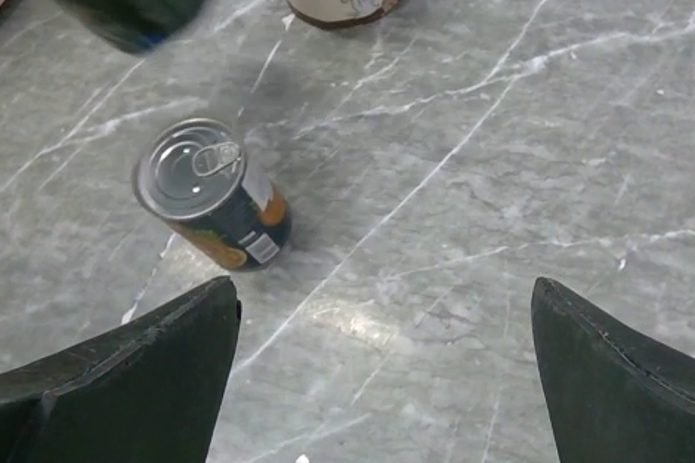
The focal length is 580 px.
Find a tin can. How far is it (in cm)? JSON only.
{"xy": [195, 178], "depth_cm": 36.4}
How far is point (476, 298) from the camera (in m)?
0.422
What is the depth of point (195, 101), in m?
0.520
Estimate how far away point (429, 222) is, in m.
0.449
